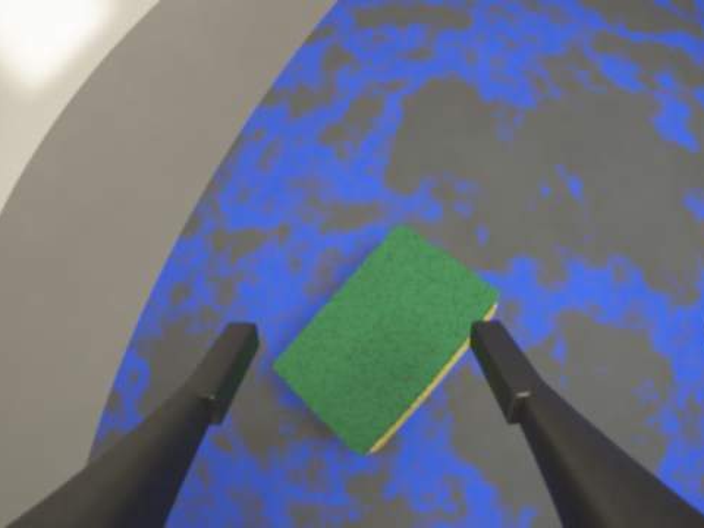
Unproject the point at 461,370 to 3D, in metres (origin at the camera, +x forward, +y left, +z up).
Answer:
(0.179, -0.056, -0.054)

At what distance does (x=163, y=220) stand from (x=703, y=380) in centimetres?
193.0

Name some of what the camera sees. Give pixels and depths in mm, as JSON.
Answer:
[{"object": "sponge", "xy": [386, 339], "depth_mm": 165}]

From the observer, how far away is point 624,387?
0.489 ft

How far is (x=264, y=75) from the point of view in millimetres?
1919

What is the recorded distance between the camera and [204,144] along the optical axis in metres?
1.81

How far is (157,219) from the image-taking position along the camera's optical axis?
169.4 centimetres

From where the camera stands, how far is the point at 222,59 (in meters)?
2.17

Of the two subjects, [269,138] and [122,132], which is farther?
[122,132]

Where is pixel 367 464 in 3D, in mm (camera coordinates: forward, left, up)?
(173, -8, -103)

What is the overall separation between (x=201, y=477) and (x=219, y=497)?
0.058 ft

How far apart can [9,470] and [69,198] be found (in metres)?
1.96

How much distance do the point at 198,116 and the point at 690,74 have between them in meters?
2.23

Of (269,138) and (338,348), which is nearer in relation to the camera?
(338,348)

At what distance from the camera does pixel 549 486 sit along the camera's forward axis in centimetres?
5.5

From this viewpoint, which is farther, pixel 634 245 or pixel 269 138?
pixel 269 138

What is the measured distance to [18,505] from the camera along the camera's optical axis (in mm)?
1282

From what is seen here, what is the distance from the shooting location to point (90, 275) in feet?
5.63
